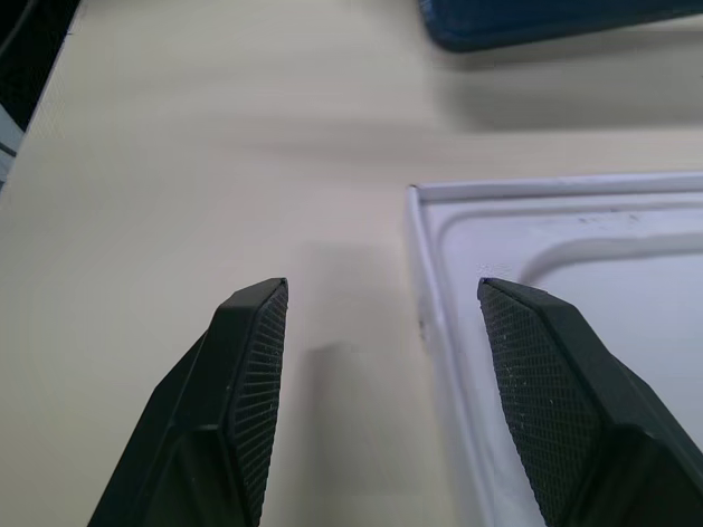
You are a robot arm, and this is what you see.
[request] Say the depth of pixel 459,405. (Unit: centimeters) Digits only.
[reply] 10.9
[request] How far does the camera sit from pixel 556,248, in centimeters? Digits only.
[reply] 13.3
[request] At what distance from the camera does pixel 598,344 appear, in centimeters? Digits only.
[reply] 6.8
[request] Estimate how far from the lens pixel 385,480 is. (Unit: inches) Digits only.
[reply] 4.0
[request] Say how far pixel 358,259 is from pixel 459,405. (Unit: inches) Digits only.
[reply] 2.0
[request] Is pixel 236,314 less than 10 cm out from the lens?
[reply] yep
